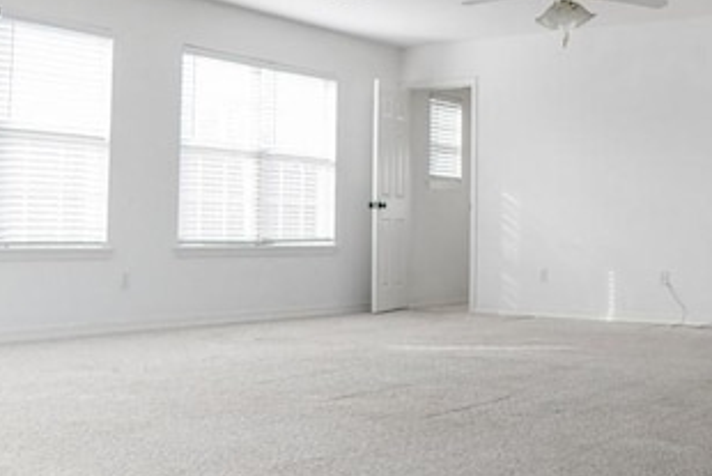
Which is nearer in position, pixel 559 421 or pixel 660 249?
pixel 559 421

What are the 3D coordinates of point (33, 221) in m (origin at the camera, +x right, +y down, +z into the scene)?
(-2.14, -0.12, 7.10)

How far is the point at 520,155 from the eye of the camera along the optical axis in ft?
30.7

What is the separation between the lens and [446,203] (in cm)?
1067

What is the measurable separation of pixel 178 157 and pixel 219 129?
0.53 m

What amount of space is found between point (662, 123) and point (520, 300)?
2.04 meters

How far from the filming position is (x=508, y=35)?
934cm

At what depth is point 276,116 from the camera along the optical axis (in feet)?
29.3

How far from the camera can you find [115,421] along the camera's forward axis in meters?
4.17

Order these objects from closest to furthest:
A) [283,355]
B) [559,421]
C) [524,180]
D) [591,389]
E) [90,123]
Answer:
[559,421], [591,389], [283,355], [90,123], [524,180]

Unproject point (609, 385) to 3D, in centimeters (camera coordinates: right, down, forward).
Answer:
(122, 71, 500)

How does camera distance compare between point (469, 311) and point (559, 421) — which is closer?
point (559, 421)

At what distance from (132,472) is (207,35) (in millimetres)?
5453

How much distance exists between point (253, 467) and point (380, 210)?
6.10m

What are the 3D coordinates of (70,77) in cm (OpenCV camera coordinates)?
(-197, -112, 730)

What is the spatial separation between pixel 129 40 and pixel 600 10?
3.67 metres

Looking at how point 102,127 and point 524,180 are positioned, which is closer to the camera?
point 102,127

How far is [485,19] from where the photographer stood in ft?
28.3

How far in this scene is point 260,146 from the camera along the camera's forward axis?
8.75 metres

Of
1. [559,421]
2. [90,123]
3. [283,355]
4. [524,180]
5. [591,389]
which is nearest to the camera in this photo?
[559,421]

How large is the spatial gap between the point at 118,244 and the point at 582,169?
3986mm

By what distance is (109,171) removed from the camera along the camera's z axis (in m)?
7.53

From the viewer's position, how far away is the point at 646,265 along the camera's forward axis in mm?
8634
